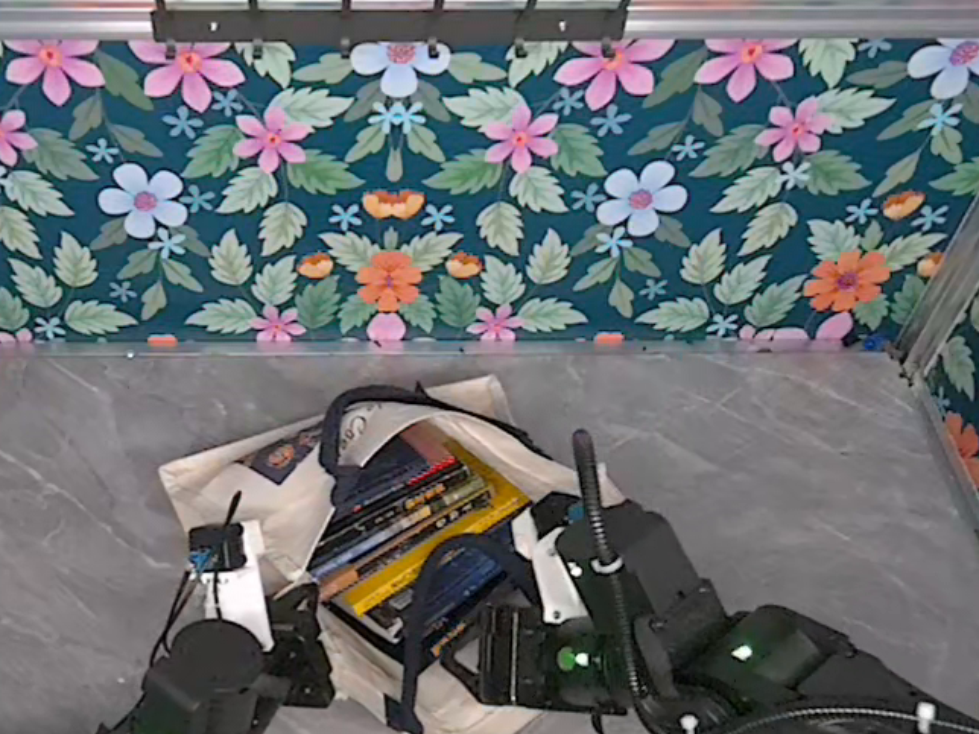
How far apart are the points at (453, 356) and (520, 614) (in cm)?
54.8
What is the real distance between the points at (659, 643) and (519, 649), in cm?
11.9
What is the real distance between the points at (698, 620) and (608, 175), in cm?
59.3
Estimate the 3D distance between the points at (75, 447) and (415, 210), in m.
0.424
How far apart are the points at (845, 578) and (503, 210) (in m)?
0.483
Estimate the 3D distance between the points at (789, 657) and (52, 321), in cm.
88.7
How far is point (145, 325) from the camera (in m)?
1.237
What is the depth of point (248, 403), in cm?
118.2
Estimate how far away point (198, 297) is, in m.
1.212
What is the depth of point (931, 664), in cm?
98.7
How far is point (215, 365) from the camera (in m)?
1.217
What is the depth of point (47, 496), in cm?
110.6
